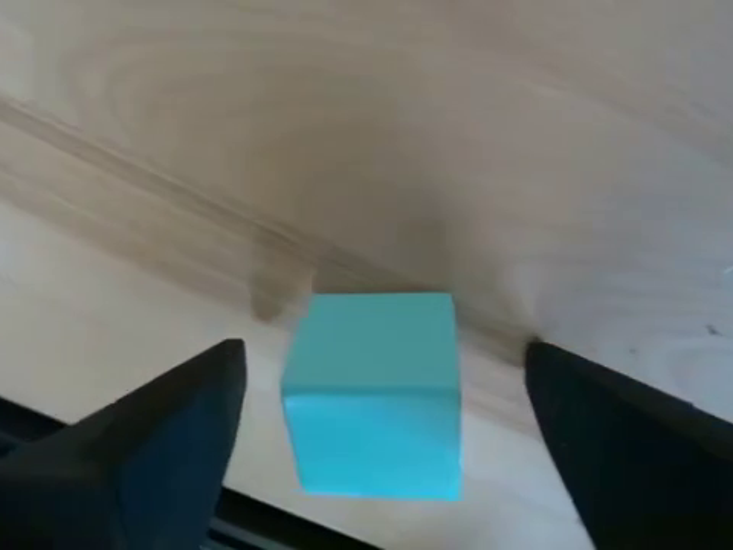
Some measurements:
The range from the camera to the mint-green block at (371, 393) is 81 millimeters.
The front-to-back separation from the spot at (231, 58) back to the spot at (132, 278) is 31 millimeters.
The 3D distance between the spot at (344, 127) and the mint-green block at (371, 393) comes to 51 millimeters.
